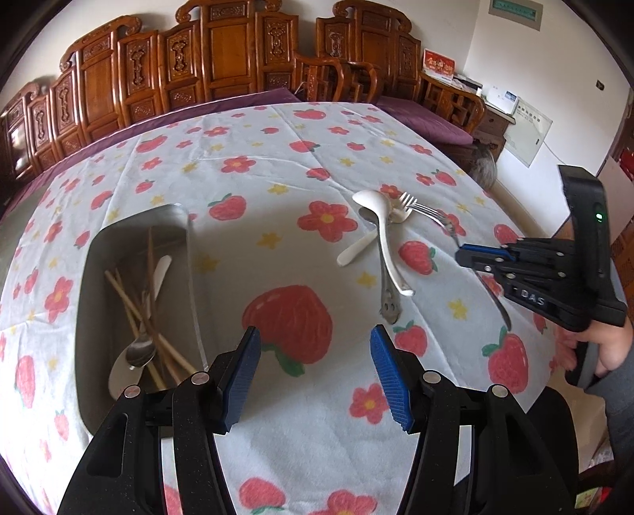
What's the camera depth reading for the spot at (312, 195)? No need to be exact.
0.31 m

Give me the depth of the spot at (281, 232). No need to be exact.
0.27 m

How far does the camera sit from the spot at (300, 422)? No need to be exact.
0.16 m

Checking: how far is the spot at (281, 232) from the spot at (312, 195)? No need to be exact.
0.08 m

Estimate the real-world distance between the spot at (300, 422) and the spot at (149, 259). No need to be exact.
0.21 m

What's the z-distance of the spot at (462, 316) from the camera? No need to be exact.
0.23 m

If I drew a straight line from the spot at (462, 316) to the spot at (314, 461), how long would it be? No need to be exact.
0.20 m

